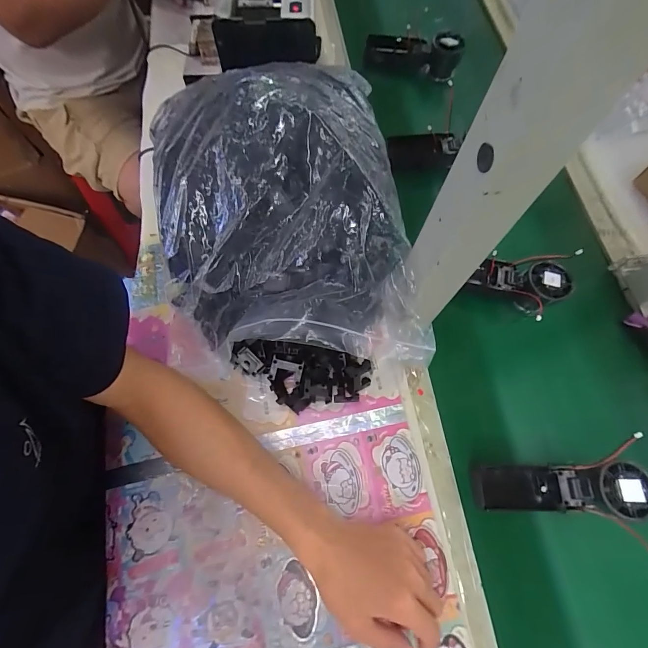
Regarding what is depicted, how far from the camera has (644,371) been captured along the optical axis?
0.460 m

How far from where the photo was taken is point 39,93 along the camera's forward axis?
0.759 m

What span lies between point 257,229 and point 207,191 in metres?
0.078

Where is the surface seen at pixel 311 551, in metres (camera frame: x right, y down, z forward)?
(-0.011, 0.199, 0.310)

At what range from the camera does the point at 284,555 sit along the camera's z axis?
355 millimetres

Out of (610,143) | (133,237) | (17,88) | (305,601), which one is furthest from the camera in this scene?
(133,237)

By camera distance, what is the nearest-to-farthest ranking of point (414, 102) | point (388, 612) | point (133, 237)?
point (388, 612) < point (414, 102) < point (133, 237)

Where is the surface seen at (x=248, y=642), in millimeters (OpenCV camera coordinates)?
(-70, 296, 329)

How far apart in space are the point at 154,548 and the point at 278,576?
12.8 cm

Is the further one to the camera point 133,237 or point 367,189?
point 133,237

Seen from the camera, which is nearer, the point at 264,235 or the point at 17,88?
the point at 264,235

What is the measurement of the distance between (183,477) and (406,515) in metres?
0.239

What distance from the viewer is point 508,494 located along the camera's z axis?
15.58 inches

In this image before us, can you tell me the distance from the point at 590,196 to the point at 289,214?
19.46 inches

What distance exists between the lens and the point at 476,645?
1.094 ft

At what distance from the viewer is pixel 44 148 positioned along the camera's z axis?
1017mm

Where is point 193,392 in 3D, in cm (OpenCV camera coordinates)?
(-13.2, 6.9, 35.8)

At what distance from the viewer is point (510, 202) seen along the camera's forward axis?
0.678 feet

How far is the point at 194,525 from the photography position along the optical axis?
1.194 ft

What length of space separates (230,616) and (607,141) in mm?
819

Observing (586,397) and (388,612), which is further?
(586,397)

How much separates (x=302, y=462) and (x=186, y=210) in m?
0.291

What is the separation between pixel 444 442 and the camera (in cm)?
40.3
